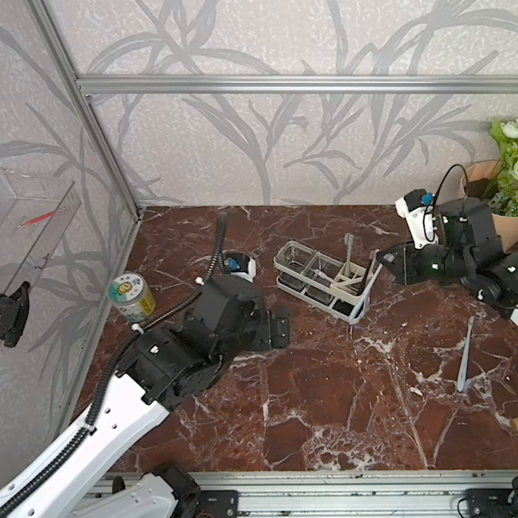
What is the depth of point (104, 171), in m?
1.120
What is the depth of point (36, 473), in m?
0.407
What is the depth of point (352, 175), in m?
1.194
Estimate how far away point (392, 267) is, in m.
0.727
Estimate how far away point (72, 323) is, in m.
0.984
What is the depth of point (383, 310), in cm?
102.2
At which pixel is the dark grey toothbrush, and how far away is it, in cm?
(349, 237), 91.8 cm
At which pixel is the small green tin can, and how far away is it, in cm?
(129, 294), 95.0 cm
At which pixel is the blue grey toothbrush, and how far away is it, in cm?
(462, 377), 90.7 cm
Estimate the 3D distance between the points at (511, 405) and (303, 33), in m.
0.886
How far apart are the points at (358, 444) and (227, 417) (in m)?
0.267
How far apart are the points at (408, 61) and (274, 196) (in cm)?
51.6
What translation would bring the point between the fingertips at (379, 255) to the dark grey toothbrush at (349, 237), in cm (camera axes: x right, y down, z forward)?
-4.4, -3.5, 15.2
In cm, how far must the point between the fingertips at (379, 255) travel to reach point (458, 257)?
17.5
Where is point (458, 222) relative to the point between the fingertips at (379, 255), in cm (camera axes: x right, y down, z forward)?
8.1, -4.8, -18.8
